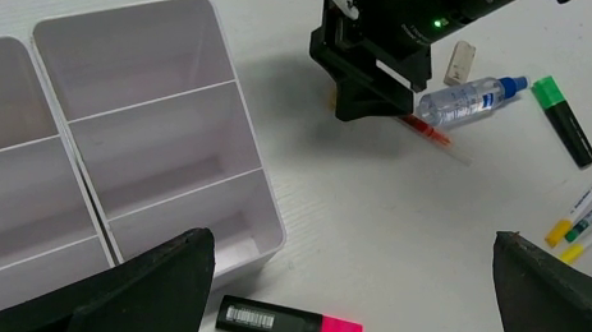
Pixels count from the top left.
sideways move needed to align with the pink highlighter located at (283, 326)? Roughly 0.056 m to the left.
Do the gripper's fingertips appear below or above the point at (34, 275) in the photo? In the photo, the gripper's fingertips are above the point at (34, 275).
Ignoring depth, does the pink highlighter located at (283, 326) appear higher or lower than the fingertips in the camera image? The pink highlighter located at (283, 326) is lower in the camera image.
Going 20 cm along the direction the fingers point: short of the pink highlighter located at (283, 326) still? No
